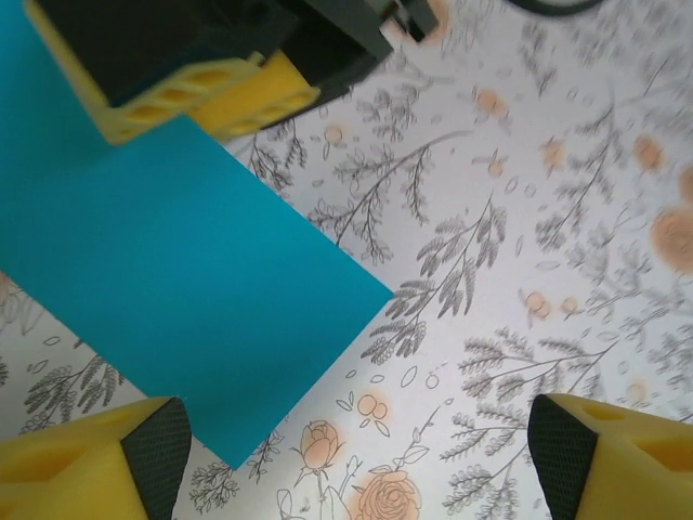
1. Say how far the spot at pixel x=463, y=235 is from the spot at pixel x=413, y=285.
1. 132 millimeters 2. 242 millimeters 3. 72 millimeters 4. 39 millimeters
4
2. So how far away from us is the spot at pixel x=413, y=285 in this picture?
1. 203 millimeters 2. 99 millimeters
1
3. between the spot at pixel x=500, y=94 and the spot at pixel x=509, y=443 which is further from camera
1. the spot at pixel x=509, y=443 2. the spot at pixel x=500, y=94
2
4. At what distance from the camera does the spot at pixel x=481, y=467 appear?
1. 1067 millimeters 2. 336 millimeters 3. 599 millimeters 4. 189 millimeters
4
